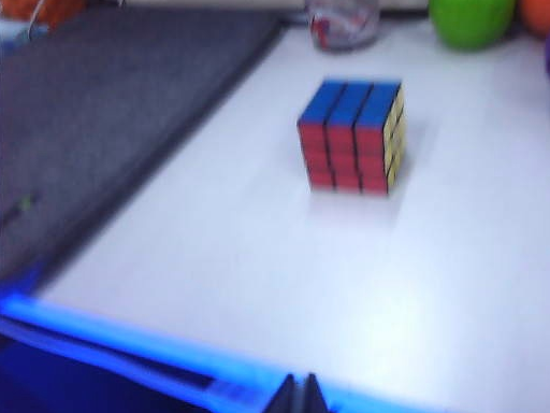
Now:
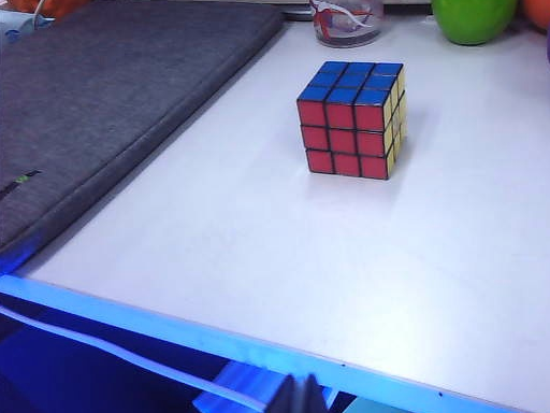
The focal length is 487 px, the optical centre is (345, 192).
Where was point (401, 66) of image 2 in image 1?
[399, 83]
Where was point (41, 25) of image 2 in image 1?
[36, 36]
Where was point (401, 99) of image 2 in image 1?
[400, 117]
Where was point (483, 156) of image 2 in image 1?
[483, 171]
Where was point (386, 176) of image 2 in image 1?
[386, 194]
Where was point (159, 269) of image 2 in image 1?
[165, 295]
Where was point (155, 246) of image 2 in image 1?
[160, 271]
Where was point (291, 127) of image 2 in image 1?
[291, 144]
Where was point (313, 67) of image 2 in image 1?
[311, 80]
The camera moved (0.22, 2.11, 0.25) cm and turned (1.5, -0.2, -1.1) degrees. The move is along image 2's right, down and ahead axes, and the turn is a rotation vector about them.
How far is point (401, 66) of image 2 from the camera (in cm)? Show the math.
Same point in image 1: (399, 83)
Lens distortion: small
Without the rotation = (399, 83) rotated by (-1.5, 0.2, 1.1) degrees = (402, 97)
Shift in y = 97 - 66 = 31 px
Pixels from centre = 97 - 192 = -95 px
Depth = (focal length * move down - pixels from centre * move ahead) / shift = (487 * 2.11 - (-95) * 0.25) / 31 = (1027.57 - (-23.75)) / 31 = 1051.32 / 31 = 33.9 cm
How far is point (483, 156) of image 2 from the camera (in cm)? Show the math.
Same point in image 1: (483, 171)
Lens distortion: small
Without the rotation = (483, 171) rotated by (-1.5, 0.2, 1.1) degrees = (485, 186)
Shift in y = 186 - 156 = 30 px
Pixels from centre = 186 - 192 = -6 px
Depth = (focal length * move down - pixels from centre * move ahead) / shift = (487 * 2.11 - (-6) * 0.25) / 30 = (1027.57 - (-1.5)) / 30 = 1029.07 / 30 = 34.3 cm
